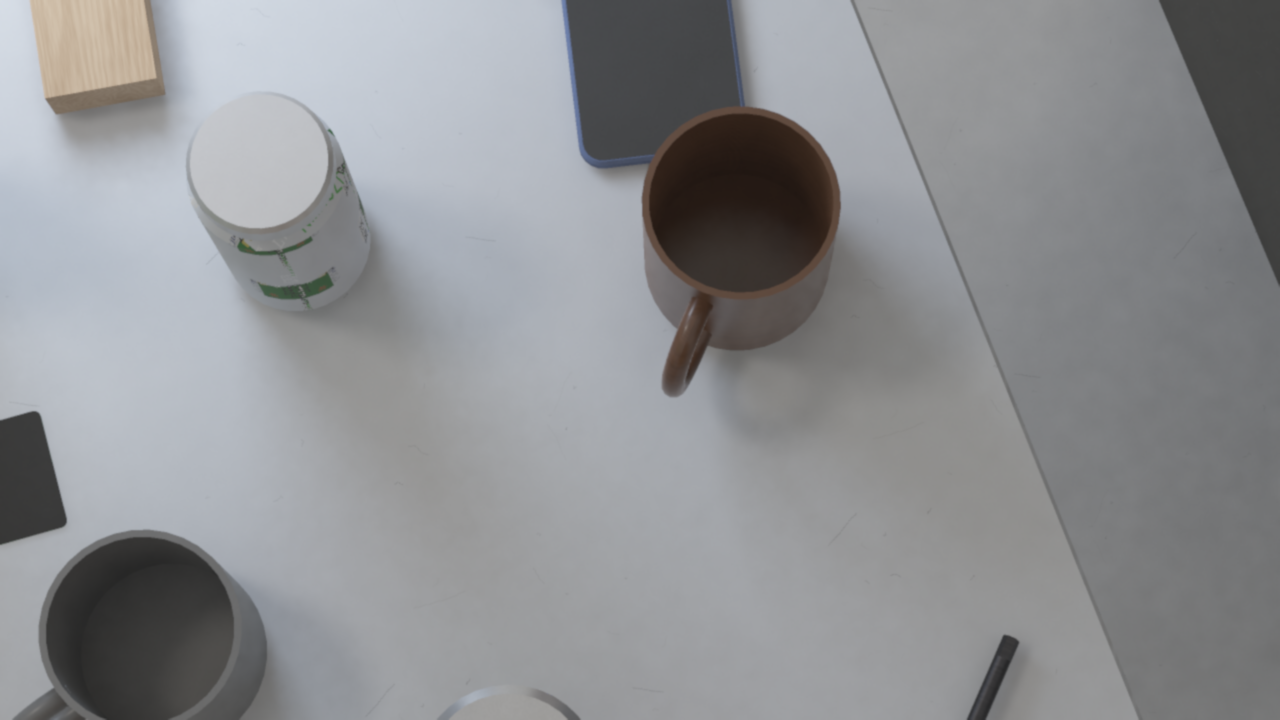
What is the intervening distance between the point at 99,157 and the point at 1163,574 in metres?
1.038

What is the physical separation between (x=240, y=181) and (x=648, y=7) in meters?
0.239

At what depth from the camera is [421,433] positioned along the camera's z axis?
4.676ft

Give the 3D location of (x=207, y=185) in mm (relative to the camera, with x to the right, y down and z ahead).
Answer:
(-174, -70, 1305)

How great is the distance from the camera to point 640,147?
56.76 inches

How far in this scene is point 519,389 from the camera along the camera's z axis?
4.688ft

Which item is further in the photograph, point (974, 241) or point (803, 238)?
point (974, 241)

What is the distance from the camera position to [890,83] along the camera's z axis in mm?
2333

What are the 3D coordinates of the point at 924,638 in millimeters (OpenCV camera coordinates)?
(123, 121, 1404)

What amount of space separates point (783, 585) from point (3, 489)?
1.130ft

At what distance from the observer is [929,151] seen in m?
2.323

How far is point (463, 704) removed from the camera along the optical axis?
50.87 inches

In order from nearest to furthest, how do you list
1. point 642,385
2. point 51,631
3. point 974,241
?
point 51,631 → point 642,385 → point 974,241

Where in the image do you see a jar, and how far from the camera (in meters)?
(278, 200), 1.303 meters

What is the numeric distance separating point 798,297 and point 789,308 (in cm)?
1.2

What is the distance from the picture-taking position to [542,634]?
1.407 m

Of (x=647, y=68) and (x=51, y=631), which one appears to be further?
(x=647, y=68)

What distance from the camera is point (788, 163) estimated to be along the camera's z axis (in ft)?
4.590
